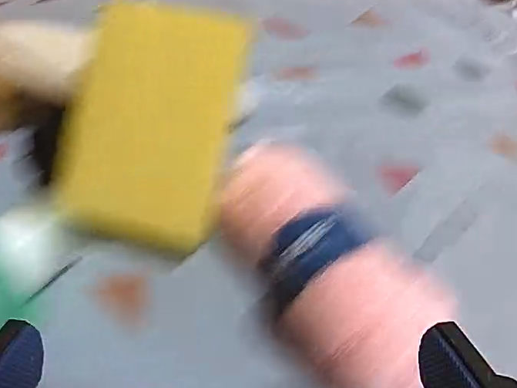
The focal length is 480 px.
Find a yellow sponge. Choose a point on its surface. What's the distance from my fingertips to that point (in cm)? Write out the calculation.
Where the fingertips would meet: pixel (234, 316), depth ≈ 12.9 cm
Yellow sponge: pixel (141, 153), depth ≈ 20.4 cm
Ahead = object depth - fingertip depth = 20.4 - 12.9 = 7.5 cm
Right of the fingertips ≈ -4.0 cm
Down from the fingertips ≈ -5.1 cm
Total distance = √(ahead² + right² + down²) = √(7.5² + (-4.0)² + (-5.1)²) = 9.9 cm
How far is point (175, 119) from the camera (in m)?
0.202
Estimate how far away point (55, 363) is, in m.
0.175
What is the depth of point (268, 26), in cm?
38.6
